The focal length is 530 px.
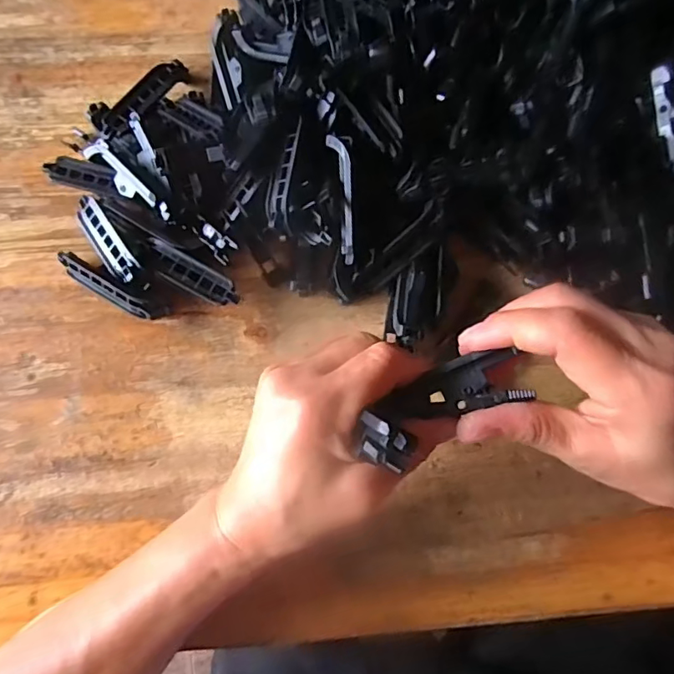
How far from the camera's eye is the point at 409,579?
291mm

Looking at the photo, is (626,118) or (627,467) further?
(626,118)

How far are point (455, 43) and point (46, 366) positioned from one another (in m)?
0.30

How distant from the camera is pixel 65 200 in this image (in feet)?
1.12

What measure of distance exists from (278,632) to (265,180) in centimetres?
25.7

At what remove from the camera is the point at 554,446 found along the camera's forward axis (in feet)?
0.72

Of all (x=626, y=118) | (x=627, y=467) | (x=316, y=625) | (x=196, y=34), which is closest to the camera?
(x=627, y=467)

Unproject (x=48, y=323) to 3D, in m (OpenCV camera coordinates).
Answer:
(-0.177, -0.008, 0.320)

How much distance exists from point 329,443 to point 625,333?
0.12 metres

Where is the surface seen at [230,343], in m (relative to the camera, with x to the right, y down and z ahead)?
(-0.066, 0.004, 0.324)

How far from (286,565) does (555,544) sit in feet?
0.50

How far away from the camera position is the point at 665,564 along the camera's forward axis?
0.985 feet

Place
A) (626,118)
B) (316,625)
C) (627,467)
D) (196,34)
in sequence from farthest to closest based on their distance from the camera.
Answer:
(196,34)
(626,118)
(316,625)
(627,467)

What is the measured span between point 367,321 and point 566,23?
0.652ft

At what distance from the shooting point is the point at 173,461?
0.30 meters

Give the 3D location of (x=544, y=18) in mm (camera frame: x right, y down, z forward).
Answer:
(115, -176, 295)

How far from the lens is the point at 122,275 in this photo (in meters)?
0.31

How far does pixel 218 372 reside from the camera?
1.043 feet

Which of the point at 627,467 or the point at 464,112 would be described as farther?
the point at 464,112

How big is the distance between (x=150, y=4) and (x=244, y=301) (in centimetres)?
24.7

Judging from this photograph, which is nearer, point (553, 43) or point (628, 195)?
point (553, 43)

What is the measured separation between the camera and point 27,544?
0.28m

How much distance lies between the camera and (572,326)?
19.6 centimetres
